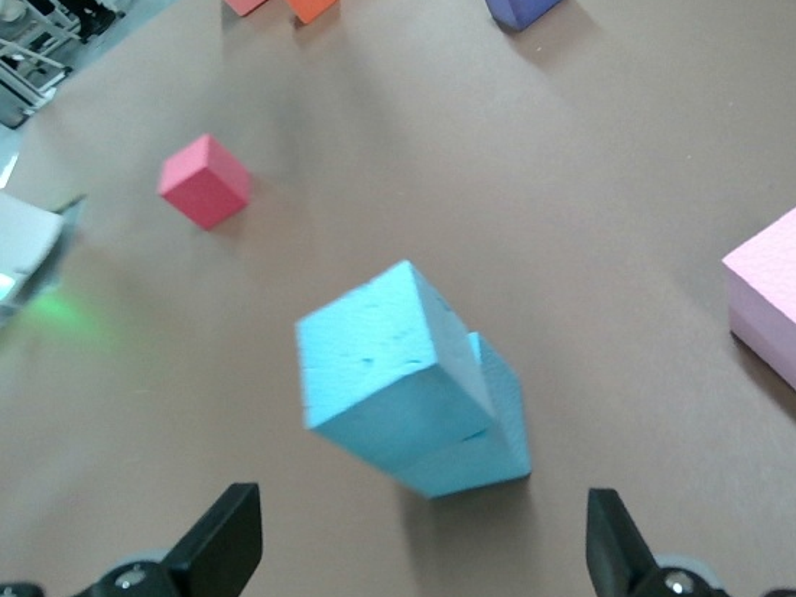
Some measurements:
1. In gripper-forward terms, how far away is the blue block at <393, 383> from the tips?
About 5.1 centimeters.
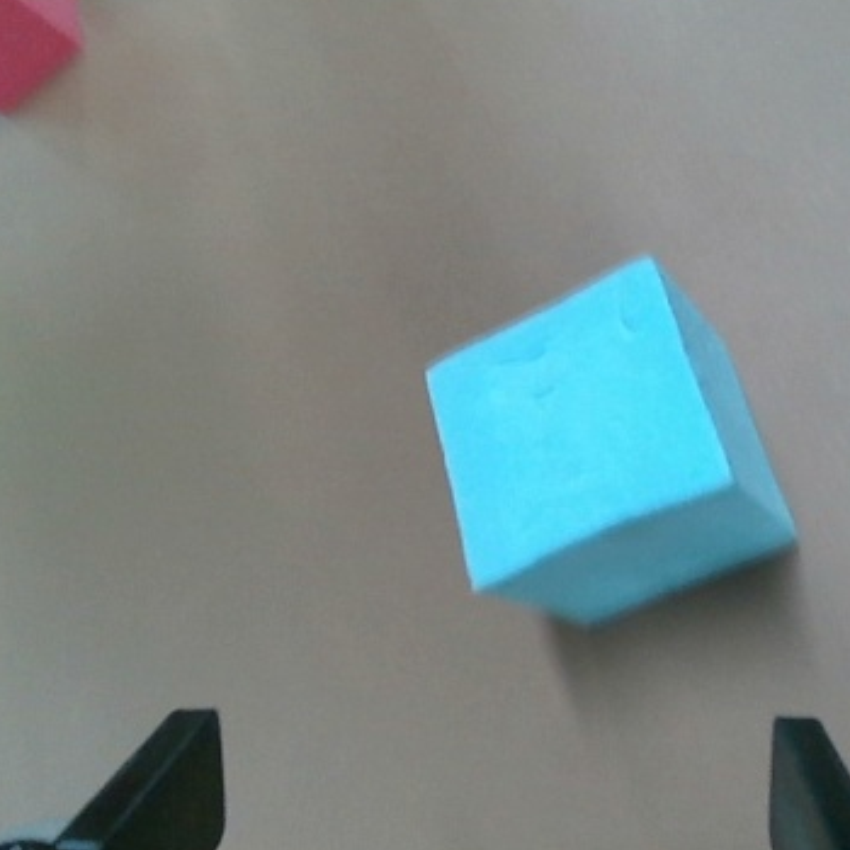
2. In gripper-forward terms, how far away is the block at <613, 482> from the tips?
About 3.7 centimeters.
